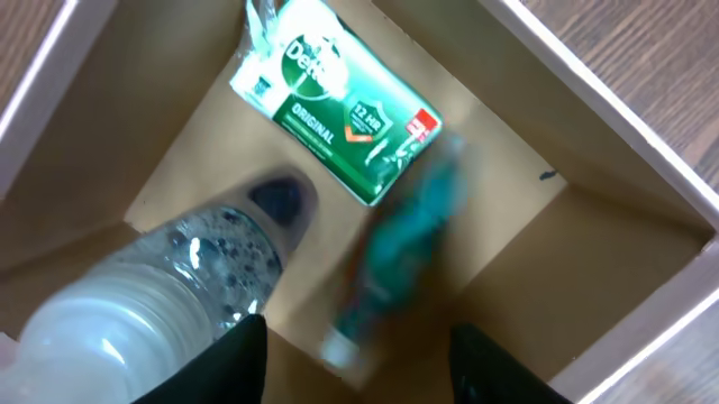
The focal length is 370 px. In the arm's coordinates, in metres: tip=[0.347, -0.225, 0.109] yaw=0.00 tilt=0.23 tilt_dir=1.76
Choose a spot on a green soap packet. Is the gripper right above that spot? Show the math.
Green soap packet: pixel (331, 101)
Going straight down, the gripper lands at: (368, 217)
Error right in the picture ≈ -0.017 m
Error up in the picture ≈ 0.062 m
Picture right, in the arm's axes = (cos(yaw), sin(yaw)) = (cos(0.00), sin(0.00)) = (1.000, 0.000)
Picture up, in the arm's axes = (-sin(yaw), cos(yaw)) = (0.000, 1.000)
Move = error right × picture right + error up × picture up = -0.017 × (1.000, 0.000) + 0.062 × (0.000, 1.000) = (-0.017, 0.062) m
New position = tip + move = (0.347, -0.225) + (-0.017, 0.062) = (0.330, -0.163) m
Distance to move = √((-0.017)² + 0.062²) = 0.064 m
Lined up (within 0.02 m)? 0.064 ≥ 0.02, so no
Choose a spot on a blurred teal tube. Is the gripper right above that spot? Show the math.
Blurred teal tube: pixel (406, 242)
Going straight down, the gripper lands at: (368, 217)
Error right in the picture ≈ 0.021 m
Error up in the picture ≈ -0.015 m
Picture right, in the arm's axes = (cos(yaw), sin(yaw)) = (cos(0.00), sin(0.00)) = (1.000, 0.000)
Picture up, in the arm's axes = (-sin(yaw), cos(yaw)) = (0.000, 1.000)
Move = error right × picture right + error up × picture up = 0.021 × (1.000, 0.000) + (-0.015) × (0.000, 1.000) = (0.021, -0.015) m
New position = tip + move = (0.347, -0.225) + (0.021, -0.015) = (0.368, -0.240) m
Distance to move = √(0.021² + (-0.015)²) = 0.026 m
Lined up (within 0.02 m)? 0.026 ≥ 0.02, so no
